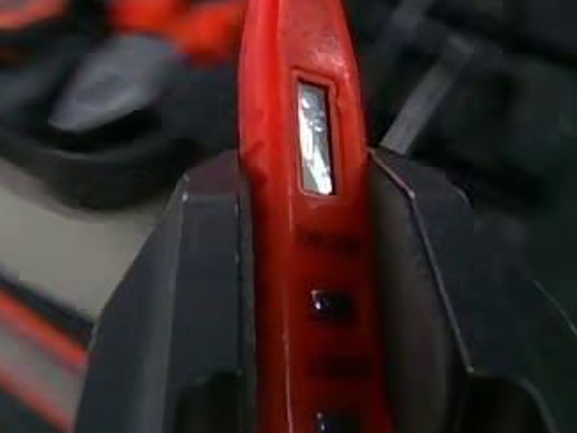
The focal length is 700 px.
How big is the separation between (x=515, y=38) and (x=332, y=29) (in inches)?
7.21

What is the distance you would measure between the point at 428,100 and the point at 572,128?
0.05 m

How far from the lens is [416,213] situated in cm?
7.7

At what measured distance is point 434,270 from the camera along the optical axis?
69mm

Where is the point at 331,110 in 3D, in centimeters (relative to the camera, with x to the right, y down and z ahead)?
(0.6, -1.5, 9.7)

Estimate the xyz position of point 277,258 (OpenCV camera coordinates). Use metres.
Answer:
(-0.001, 0.005, 0.084)

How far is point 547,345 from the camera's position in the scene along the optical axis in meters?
0.07

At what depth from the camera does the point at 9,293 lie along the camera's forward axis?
0.18 metres

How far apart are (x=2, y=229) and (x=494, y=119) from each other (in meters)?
0.16

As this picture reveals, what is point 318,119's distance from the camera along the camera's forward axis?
0.10 metres

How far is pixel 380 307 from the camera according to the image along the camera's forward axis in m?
0.08

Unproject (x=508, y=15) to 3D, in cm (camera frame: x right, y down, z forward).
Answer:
(8.7, -8.0, 27.7)

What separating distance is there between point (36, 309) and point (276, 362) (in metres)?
0.12

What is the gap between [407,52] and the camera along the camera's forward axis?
0.25m

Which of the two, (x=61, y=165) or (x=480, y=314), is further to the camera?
(x=61, y=165)

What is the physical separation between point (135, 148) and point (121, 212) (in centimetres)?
2.3

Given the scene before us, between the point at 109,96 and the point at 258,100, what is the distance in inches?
5.13

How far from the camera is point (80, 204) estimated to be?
0.696ft

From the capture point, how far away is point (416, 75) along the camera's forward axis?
242 millimetres
